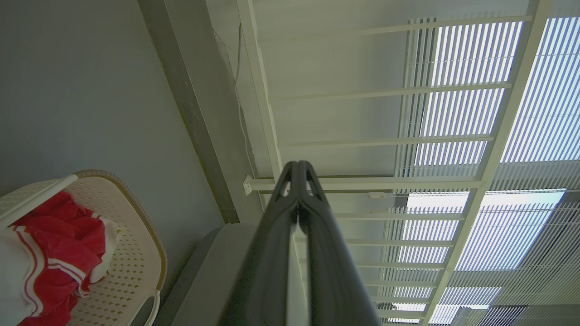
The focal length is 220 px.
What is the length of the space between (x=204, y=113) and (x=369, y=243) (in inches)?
39.00

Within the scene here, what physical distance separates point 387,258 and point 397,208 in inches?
13.79

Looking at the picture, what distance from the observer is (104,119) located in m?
0.449

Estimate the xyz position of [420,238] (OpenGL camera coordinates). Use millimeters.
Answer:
(653, -412, -1080)

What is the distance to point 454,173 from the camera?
89.2 cm

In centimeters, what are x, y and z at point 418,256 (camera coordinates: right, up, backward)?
(68.6, -53.7, -114.3)

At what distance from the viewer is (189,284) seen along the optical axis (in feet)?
1.843

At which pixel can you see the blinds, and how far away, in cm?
(467, 55), 67.8 cm

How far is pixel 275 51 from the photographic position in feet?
2.876

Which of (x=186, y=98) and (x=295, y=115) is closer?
(x=186, y=98)

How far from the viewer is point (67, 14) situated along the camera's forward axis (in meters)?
0.375

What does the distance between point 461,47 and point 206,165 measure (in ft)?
3.038

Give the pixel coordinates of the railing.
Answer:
(376, 92)

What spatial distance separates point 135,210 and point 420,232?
3.840 ft

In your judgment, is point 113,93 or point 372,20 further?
point 372,20

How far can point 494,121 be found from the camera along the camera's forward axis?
0.722 meters

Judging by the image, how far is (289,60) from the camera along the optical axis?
89.2cm

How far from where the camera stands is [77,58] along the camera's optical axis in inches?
15.63

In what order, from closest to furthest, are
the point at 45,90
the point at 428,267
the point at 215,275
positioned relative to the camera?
the point at 45,90
the point at 215,275
the point at 428,267
